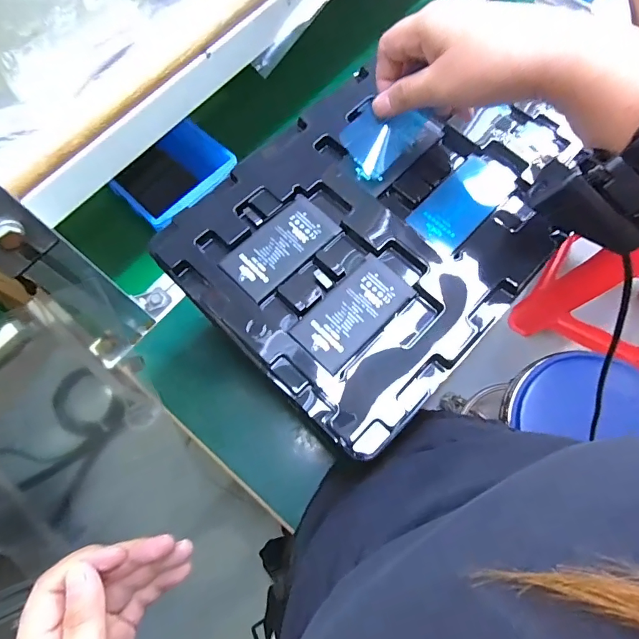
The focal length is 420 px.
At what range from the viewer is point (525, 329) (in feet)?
4.248

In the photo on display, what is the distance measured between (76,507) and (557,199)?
131.2 centimetres

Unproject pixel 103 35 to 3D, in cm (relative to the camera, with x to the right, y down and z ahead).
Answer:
(-17.1, -22.5, 33.0)

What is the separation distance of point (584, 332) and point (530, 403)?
53.2cm

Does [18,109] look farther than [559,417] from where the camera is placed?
No

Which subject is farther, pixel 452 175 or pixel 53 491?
pixel 53 491

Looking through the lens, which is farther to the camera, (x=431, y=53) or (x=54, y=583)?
(x=431, y=53)

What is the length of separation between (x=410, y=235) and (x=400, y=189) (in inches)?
1.60

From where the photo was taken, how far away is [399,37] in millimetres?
268

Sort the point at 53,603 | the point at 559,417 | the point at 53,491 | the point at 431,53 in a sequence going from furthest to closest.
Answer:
the point at 53,491
the point at 559,417
the point at 431,53
the point at 53,603

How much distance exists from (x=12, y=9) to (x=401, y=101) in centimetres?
27.8

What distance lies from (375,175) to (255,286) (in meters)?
0.131

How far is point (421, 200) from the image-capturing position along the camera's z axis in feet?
1.065

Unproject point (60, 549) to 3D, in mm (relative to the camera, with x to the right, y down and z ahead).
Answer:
(-644, 573, 1039)

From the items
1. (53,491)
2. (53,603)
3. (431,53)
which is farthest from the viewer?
(53,491)

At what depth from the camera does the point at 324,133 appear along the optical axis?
339mm

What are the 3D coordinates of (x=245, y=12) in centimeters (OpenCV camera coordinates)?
(-6.8, -28.1, 38.2)

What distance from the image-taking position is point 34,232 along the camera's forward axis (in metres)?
0.259

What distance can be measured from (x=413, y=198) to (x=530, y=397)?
0.623 m

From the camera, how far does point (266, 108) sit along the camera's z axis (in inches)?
40.49

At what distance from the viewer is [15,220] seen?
245 mm

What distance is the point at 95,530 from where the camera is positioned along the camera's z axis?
108.8cm

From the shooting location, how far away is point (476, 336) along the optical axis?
0.287 meters
